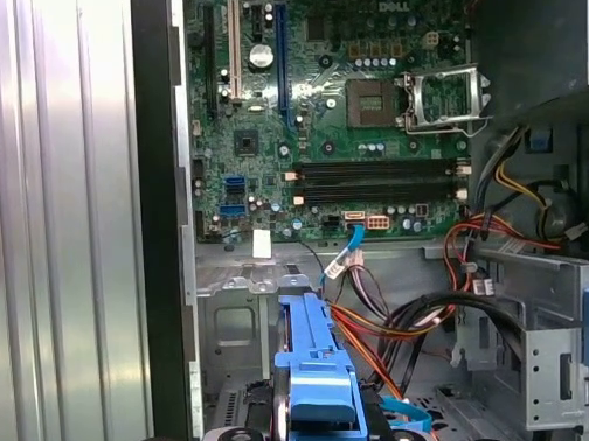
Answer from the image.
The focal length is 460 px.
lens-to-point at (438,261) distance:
43 centimetres
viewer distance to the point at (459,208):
42 centimetres
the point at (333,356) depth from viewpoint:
15 centimetres
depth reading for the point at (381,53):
41 centimetres
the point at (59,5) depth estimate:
41 centimetres
